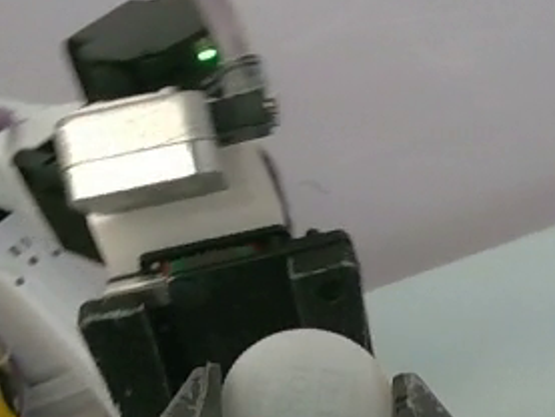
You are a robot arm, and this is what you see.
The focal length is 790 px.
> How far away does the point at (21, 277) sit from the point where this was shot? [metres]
0.574 m or so.
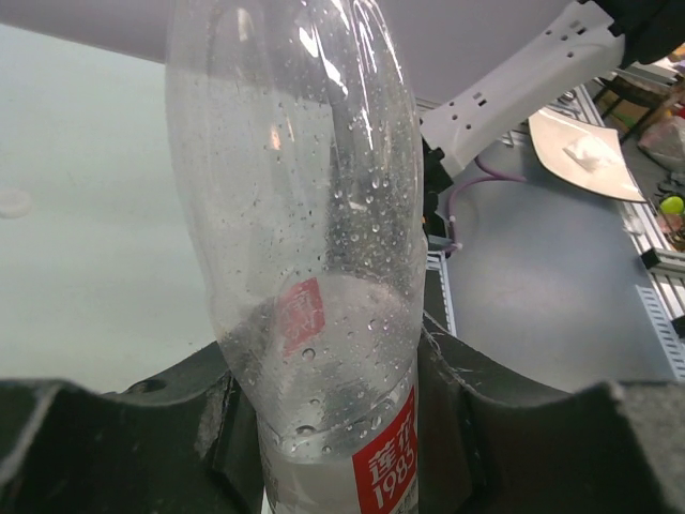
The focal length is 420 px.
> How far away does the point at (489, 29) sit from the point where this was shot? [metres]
0.661 m or so.
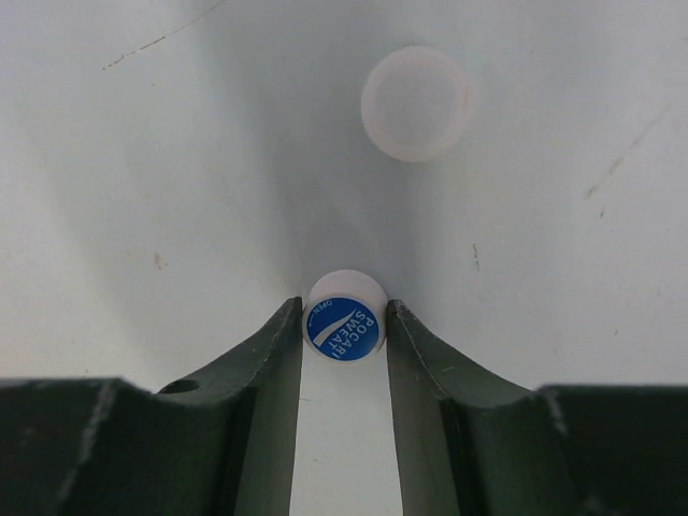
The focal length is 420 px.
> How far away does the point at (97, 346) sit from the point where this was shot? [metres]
0.180 m or so.
